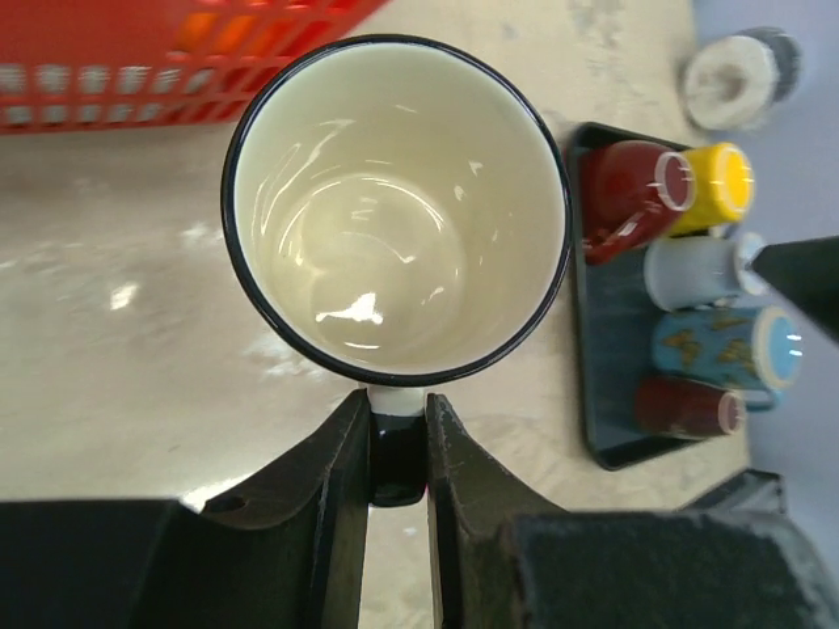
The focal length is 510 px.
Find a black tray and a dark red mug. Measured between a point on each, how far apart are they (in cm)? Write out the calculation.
Black tray: at (619, 317), depth ≈ 54.4 cm
Dark red mug: at (677, 406), depth ≈ 51.8 cm
Difference in the image plane ≈ 10.4 cm
Depth difference = 54.4 − 51.8 = 2.6 cm
Distance = √(difference in the image plane² + depth difference²) = √(10.4² + 2.6²) = 10.7 cm
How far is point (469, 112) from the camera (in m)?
0.14
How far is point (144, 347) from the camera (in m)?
0.30
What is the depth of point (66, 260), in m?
0.28
